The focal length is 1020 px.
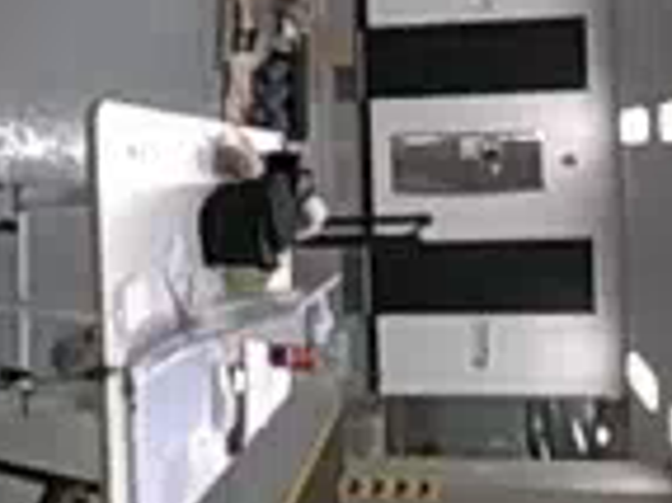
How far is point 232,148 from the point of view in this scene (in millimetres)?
1801

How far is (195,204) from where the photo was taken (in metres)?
1.62

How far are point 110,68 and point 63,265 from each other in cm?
82.5

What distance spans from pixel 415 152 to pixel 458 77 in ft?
2.53

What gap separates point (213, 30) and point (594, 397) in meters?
5.75

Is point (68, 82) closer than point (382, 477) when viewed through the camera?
Yes

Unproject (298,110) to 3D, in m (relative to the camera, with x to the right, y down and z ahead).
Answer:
(-0.217, -0.803, 5.713)

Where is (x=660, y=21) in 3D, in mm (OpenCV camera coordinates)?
(2399, -1716, 7501)

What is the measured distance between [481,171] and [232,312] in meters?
7.64

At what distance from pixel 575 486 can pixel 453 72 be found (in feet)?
11.77

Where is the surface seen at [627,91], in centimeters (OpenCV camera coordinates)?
(253.4, -140.7, 889.1)

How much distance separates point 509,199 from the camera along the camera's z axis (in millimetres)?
9021

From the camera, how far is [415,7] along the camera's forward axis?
29.530 ft

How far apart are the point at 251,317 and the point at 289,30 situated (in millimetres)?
4331

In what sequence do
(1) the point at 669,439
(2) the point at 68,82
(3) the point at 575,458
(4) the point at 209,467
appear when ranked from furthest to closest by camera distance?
(3) the point at 575,458 > (1) the point at 669,439 > (2) the point at 68,82 > (4) the point at 209,467

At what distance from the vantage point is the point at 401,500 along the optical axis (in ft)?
26.39

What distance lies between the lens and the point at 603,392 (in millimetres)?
9015

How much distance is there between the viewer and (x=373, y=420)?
9.05 metres

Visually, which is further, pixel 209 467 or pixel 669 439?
pixel 669 439

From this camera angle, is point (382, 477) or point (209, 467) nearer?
point (209, 467)

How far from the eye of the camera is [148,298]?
1.37 metres

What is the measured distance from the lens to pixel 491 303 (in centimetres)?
904.7

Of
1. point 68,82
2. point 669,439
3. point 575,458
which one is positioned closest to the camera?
point 68,82
